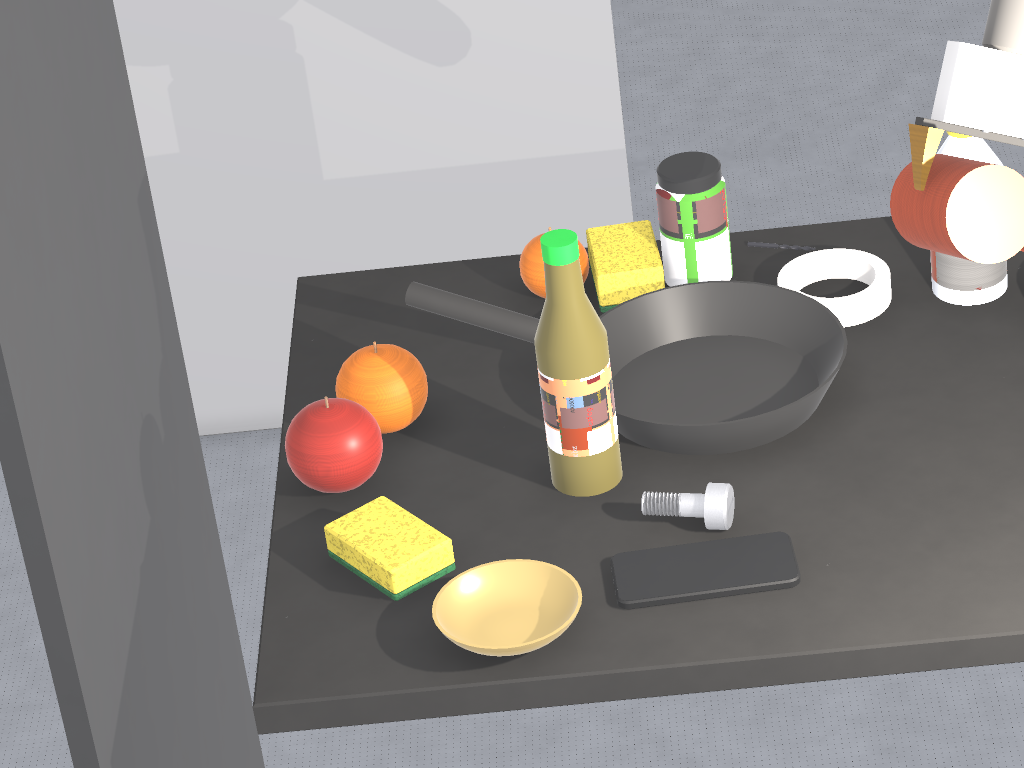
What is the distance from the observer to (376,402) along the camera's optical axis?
2608mm

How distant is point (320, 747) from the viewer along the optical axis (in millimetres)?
3730

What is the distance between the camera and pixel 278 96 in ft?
13.418

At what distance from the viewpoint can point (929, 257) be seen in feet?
9.207

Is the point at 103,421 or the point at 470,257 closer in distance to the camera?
the point at 103,421

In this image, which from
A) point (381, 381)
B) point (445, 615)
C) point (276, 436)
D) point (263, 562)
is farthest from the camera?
point (276, 436)

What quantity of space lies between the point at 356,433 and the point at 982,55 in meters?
0.631

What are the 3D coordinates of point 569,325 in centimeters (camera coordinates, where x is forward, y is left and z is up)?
(245.6, -4.7, 4.7)

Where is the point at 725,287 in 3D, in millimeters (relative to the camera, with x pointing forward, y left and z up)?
(2720, -191, 87)

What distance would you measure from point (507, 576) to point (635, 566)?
0.338 feet

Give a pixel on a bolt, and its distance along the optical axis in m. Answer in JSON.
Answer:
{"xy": [695, 505], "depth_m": 2.461}

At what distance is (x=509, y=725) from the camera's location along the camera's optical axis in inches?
146.64

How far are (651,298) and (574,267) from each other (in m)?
0.287

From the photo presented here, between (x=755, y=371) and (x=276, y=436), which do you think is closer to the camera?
(x=755, y=371)

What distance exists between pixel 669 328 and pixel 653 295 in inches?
1.30

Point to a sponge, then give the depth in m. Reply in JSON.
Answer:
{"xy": [389, 548], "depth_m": 2.447}

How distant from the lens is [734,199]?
4802mm

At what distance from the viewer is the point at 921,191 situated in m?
2.259

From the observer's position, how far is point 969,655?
2321 millimetres
